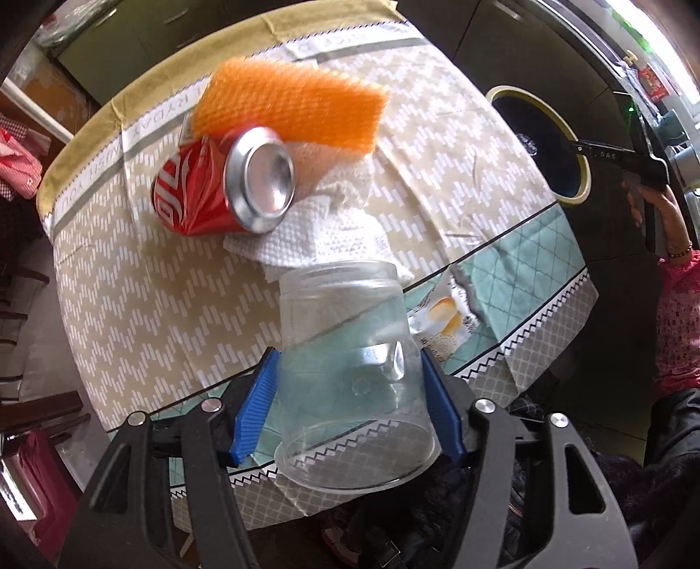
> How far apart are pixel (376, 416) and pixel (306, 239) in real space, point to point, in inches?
My estimate is 4 inches.
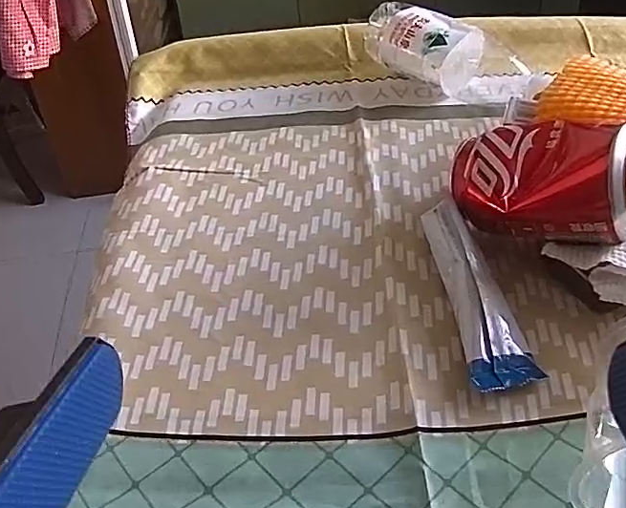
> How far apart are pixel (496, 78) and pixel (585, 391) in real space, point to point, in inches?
My estimate is 13 inches.
